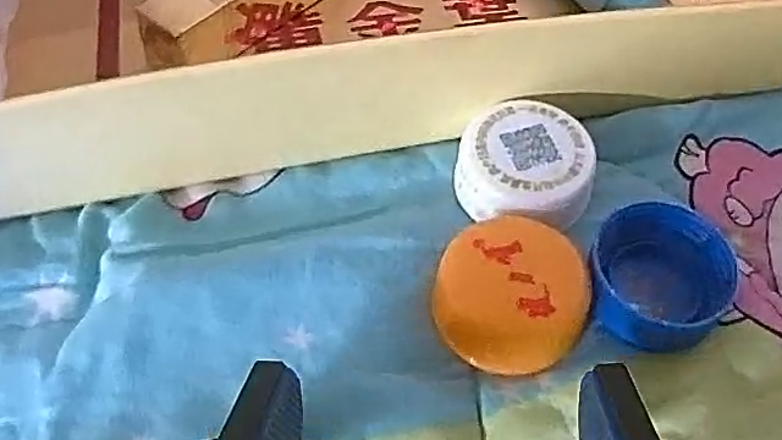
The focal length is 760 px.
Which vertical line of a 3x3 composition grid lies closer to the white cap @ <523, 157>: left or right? right
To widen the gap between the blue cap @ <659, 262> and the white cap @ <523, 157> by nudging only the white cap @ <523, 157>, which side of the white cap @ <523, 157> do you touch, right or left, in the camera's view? right
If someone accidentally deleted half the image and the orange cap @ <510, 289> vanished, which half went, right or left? right
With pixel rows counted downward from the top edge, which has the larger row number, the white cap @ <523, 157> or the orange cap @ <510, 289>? the orange cap
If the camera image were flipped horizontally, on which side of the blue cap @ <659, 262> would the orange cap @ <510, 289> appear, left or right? right
